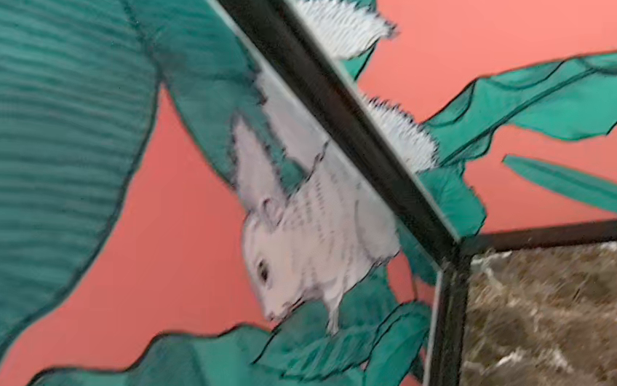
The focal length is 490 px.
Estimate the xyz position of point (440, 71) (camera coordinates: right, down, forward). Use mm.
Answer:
(111, -94, 402)

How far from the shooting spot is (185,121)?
347 millimetres

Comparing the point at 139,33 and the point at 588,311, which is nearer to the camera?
the point at 139,33

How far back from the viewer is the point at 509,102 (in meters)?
0.400

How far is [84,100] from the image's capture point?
300 mm

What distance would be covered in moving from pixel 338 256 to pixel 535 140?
0.206 m

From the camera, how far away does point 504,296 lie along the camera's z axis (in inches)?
18.97

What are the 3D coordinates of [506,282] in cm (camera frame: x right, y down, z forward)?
(21.2, 9.0, 48.9)

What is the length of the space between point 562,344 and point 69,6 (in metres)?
0.433

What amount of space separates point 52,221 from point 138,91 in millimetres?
87

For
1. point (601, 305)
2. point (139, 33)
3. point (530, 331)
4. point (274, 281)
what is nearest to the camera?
point (139, 33)

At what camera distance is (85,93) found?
30.2 cm

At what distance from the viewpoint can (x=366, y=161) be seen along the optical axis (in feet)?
1.545

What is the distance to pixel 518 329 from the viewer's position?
17.86 inches

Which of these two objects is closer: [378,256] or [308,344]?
[308,344]

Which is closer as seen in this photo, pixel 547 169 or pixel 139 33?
pixel 139 33

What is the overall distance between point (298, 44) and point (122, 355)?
0.780ft

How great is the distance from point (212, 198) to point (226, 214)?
14 millimetres

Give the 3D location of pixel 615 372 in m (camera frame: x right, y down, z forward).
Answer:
(0.270, 0.149, 0.371)

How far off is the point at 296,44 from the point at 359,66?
0.056 metres

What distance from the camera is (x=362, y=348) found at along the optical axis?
45.3cm

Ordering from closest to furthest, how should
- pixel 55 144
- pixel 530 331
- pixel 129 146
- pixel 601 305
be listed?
pixel 55 144 → pixel 129 146 → pixel 601 305 → pixel 530 331

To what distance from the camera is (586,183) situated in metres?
0.440
